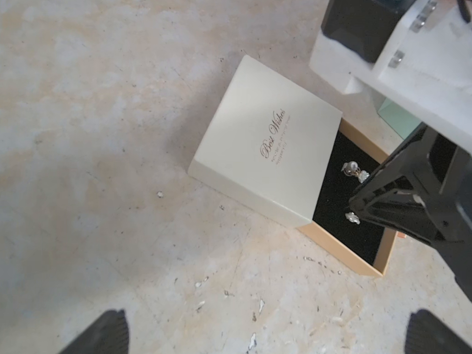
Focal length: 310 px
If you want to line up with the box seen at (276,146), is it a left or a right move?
right
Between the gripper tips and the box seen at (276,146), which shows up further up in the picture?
the box seen at (276,146)
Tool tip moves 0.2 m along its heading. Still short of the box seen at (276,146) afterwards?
no
